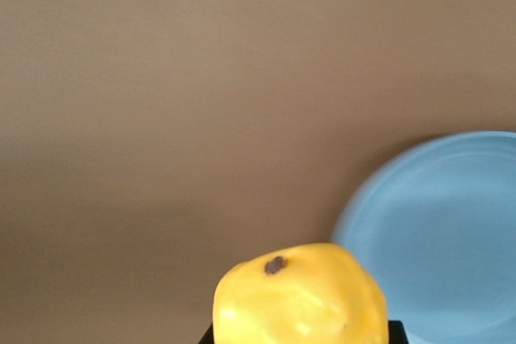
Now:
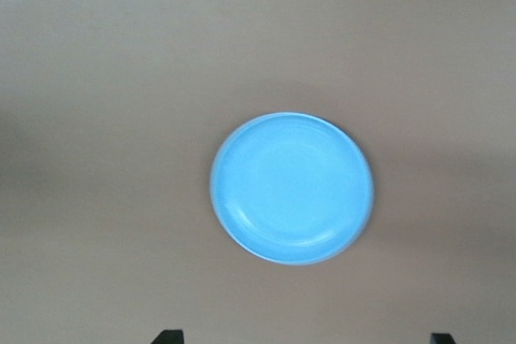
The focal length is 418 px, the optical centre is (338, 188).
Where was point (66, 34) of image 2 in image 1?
[37, 51]
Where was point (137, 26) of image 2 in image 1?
[159, 14]
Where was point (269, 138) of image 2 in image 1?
[422, 184]
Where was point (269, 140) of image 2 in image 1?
[421, 187]
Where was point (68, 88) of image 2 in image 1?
[55, 146]
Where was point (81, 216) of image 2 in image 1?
out of view
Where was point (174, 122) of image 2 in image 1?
[245, 178]
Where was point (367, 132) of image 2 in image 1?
out of view
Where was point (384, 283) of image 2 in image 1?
out of view
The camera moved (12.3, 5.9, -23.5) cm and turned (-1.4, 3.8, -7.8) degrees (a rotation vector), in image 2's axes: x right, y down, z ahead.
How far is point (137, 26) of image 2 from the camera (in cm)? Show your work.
Same point in image 1: (159, 14)
Lens distortion: small
Without the rotation = (159, 14) rotated by (1.4, -3.8, 7.8) degrees = (150, -29)
Disparity in y = -29 − 26 = -55 px
Pixels from centre = -29 − 188 = -217 px
Depth = (focal length × move down − pixels from centre × move ahead) / disparity = (418 × 5.9 − (-217) × (-23.5)) / (-55) = (2466.2 − 5099.5) / (-55) = -2633.3 / (-55) = 47.9 cm
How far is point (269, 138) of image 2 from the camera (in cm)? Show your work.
Same point in image 1: (422, 184)
Lens distortion: small
Without the rotation = (422, 184) rotated by (1.4, -3.8, 7.8) degrees = (394, 183)
Disparity in x = 394 − 269 = 125 px
Pixels from centre = 394 − 338 = 56 px
Depth = (focal length × move right − pixels from centre × move ahead) / disparity = (418 × 12.3 − 56 × (-23.5)) / 125 = (5141.4 − (-1316)) / 125 = 6457.4 / 125 = 51.7 cm
